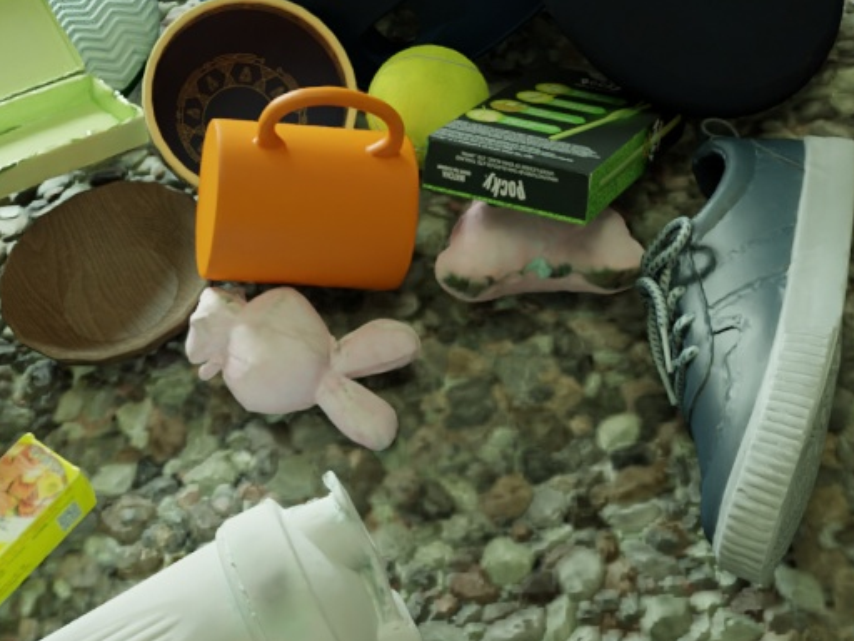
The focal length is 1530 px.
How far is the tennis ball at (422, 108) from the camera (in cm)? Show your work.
Opposite edges: (406, 135), (477, 66)
Physical span: about 5.2 cm
Apparent span = sqrt((477 - 406)^2 + (135 - 66)^2) = 99 px
Distance from the camera = focal length * physical span / apparent span = 1530 * 5.2 / 99 = 80.4 cm
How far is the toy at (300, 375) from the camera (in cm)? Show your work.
Opposite edges: (184, 348), (396, 414)
Physical span: about 10.4 cm
Apparent span = sqrt((396 - 184)^2 + (414 - 348)^2) = 222 px
Distance from the camera = focal length * physical span / apparent span = 1530 * 10.4 / 222 = 71.7 cm
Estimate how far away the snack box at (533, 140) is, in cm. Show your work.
Opposite edges: (433, 132), (641, 177)
Physical span: about 10.4 cm
Apparent span = sqrt((641 - 433)^2 + (177 - 132)^2) = 213 px
Distance from the camera = focal length * physical span / apparent span = 1530 * 10.4 / 213 = 74.7 cm
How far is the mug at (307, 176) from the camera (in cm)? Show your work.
Opposite edges: (197, 187), (419, 187)
Physical span: about 10.6 cm
Apparent span = 419 - 197 = 222 px
Distance from the camera = focal length * physical span / apparent span = 1530 * 10.6 / 222 = 73.1 cm
